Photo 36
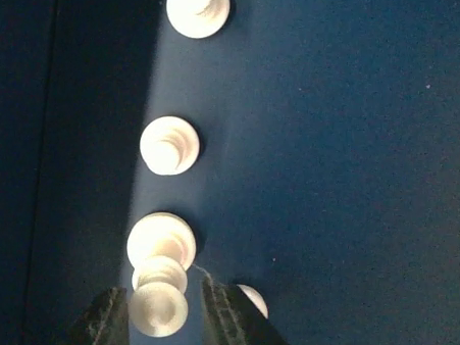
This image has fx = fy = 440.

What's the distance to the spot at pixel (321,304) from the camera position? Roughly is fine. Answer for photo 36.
13 cm
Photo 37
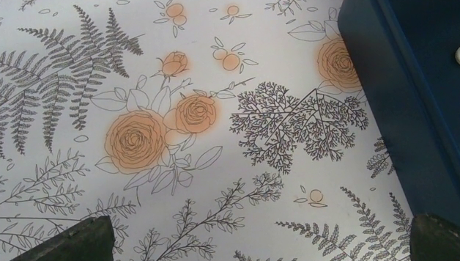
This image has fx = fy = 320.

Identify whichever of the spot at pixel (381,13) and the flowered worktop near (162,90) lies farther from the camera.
the flowered worktop near (162,90)
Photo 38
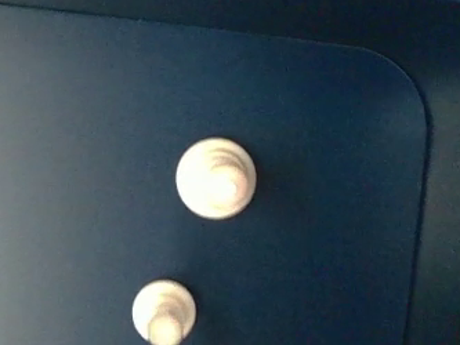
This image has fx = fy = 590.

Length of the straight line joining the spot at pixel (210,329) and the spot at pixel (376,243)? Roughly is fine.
5 cm
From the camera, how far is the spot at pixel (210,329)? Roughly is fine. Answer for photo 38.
15 cm
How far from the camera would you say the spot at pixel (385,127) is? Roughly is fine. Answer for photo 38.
16 cm
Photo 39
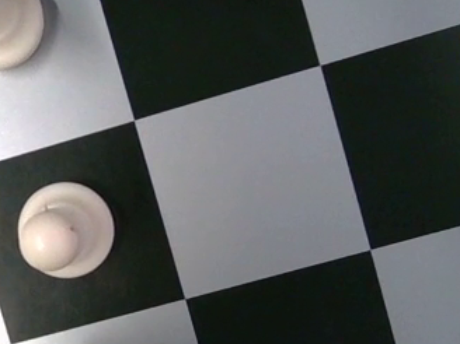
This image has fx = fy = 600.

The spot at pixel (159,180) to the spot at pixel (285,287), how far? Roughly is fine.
3 cm
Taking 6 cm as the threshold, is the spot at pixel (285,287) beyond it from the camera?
yes
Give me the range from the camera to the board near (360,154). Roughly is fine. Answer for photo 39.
11 cm
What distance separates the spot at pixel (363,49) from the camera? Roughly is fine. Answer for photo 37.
18 cm
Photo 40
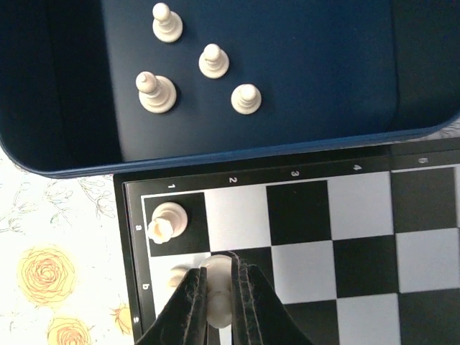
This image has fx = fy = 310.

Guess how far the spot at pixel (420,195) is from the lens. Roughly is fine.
16 cm
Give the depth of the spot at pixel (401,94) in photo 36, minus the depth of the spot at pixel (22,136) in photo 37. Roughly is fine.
-9 cm
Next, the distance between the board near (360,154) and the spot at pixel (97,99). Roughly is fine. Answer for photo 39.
4 cm
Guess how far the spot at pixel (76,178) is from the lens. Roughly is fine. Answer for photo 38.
15 cm
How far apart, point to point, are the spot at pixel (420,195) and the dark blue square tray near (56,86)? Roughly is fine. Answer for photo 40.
20 cm
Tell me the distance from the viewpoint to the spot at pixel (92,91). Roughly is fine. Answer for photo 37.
22 cm
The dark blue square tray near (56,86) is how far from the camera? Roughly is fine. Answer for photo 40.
17 cm
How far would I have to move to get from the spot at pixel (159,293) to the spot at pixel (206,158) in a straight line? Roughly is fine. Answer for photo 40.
9 cm
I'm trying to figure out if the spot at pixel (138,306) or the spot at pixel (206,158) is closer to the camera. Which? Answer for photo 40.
the spot at pixel (206,158)
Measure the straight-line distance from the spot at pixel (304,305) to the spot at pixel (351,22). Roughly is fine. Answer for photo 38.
7 cm
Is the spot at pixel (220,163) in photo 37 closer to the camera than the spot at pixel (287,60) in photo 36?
no
